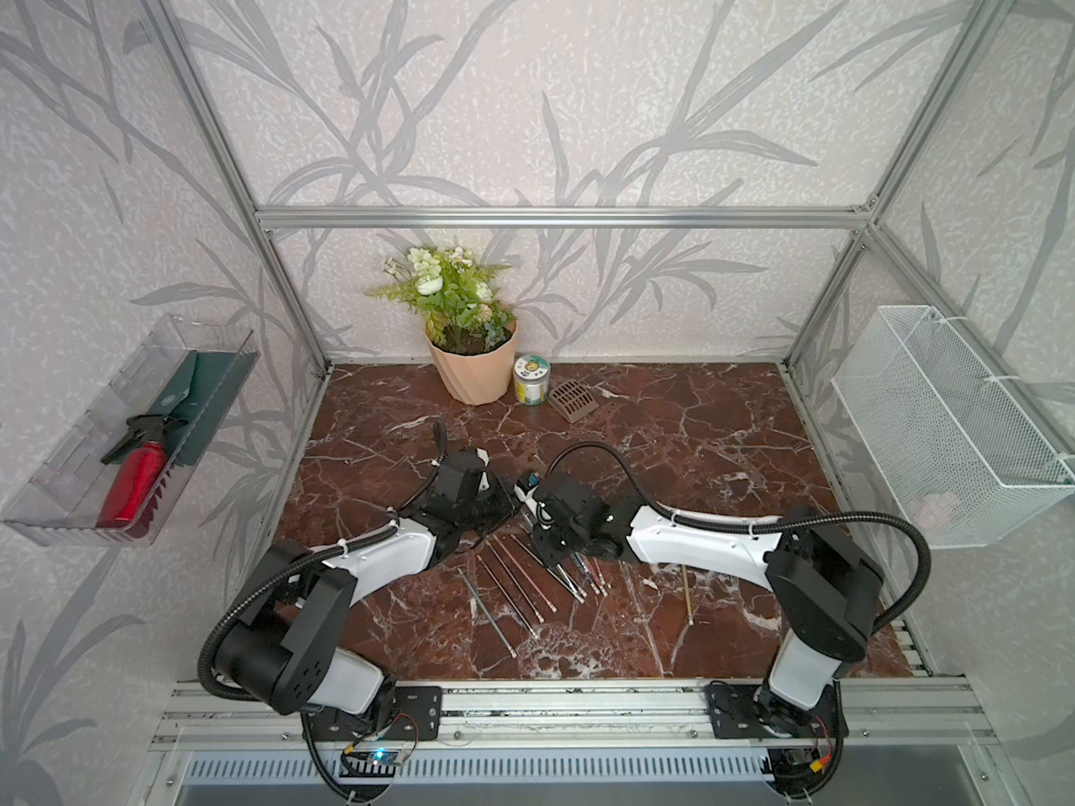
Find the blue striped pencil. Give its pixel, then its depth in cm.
(523, 596), 86.5 cm
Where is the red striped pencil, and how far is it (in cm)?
(525, 575), 88.7 cm
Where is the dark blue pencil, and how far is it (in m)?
(504, 594), 0.866 m
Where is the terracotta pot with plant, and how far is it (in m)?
(471, 335), 1.059 m
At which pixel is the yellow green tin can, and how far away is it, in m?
(531, 373), 1.092 m
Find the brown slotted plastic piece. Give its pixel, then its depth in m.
(572, 400), 1.124 m
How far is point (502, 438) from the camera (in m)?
1.087
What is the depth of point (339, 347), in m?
1.241
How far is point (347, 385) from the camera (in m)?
1.188
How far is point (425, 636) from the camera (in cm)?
82.7
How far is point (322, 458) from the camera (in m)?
1.056
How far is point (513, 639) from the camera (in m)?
0.820
